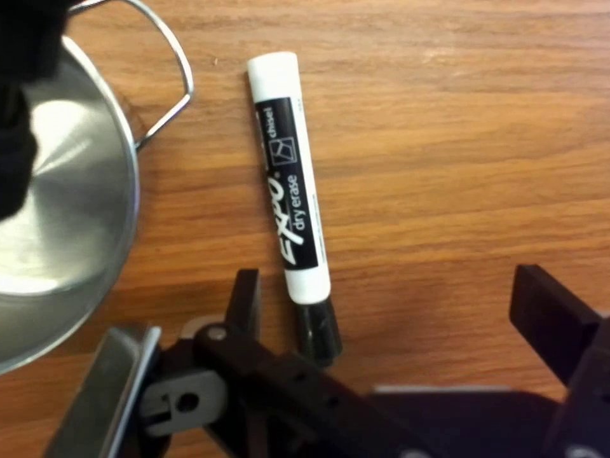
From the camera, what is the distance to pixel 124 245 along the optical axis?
11.8 cm

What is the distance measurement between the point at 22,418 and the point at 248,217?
0.117m

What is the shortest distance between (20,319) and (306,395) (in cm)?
11.2

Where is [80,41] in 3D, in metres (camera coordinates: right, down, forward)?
(-0.079, -0.066, 0.165)

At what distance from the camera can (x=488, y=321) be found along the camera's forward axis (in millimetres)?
207

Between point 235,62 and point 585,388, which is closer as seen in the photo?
point 585,388

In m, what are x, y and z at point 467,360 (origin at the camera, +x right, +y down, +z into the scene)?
(0.073, 0.059, 0.208)

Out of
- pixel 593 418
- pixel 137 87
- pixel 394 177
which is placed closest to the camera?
pixel 593 418

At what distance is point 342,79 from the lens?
0.181 meters

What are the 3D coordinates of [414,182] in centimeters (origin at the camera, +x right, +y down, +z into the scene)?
(4.5, -1.9, 19.2)

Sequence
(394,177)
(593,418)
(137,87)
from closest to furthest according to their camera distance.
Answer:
(593,418)
(137,87)
(394,177)

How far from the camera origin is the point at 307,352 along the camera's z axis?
7.19 inches

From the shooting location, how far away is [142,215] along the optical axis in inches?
6.96

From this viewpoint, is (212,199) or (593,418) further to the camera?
(212,199)

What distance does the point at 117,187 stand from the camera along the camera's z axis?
172 millimetres

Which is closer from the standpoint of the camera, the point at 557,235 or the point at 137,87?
the point at 137,87

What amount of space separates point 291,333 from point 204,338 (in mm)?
84

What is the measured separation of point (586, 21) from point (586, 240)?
3.67 inches

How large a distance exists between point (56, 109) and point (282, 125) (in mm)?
81

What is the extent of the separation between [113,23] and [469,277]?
0.172 m

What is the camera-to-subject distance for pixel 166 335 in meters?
0.185

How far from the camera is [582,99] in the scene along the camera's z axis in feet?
0.652

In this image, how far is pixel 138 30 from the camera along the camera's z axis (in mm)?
167
